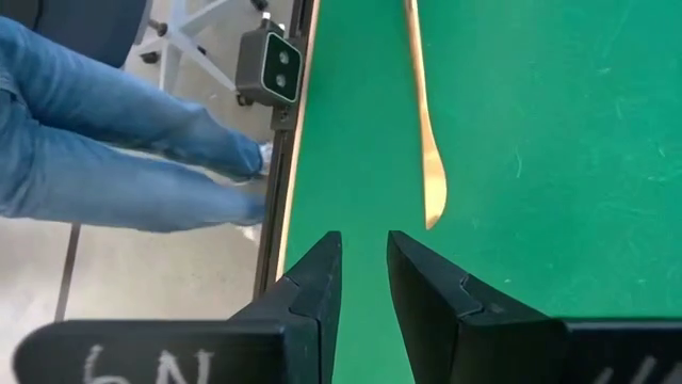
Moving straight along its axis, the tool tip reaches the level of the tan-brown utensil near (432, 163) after 138 millimetres.
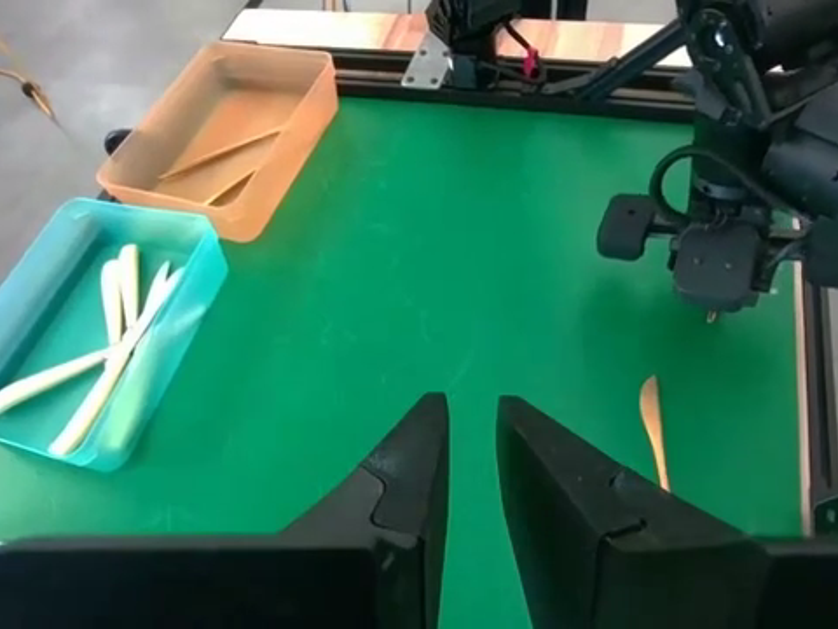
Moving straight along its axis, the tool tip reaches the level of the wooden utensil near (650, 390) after 323 millimetres.
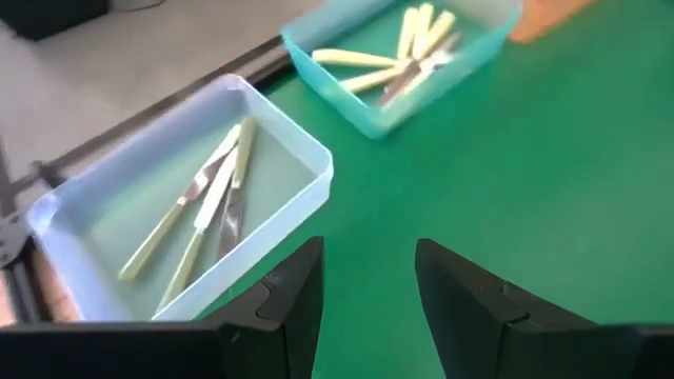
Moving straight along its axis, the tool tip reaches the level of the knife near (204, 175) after 295 millimetres.
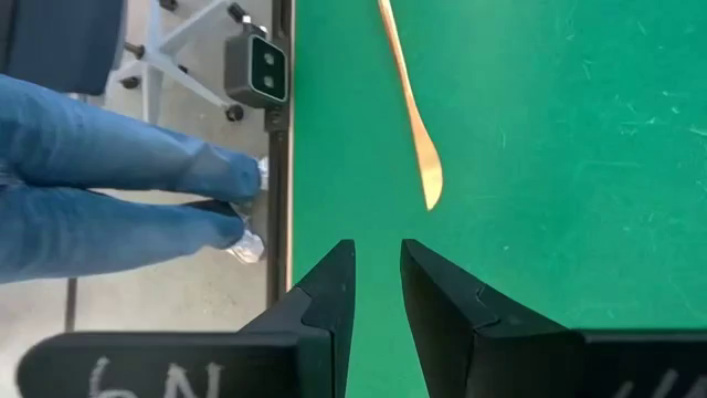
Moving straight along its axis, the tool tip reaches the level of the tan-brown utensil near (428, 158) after 156 millimetres.
